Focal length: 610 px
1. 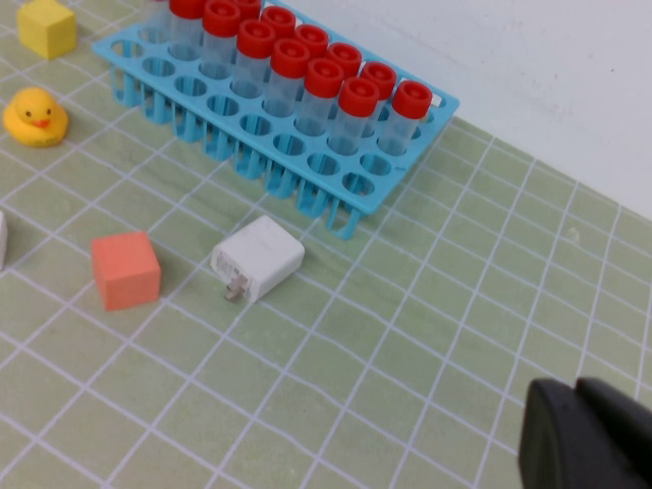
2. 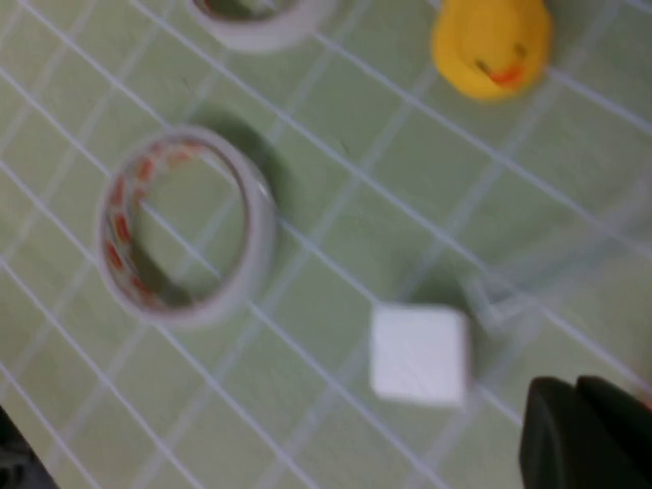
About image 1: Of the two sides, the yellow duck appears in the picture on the left.
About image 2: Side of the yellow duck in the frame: right.
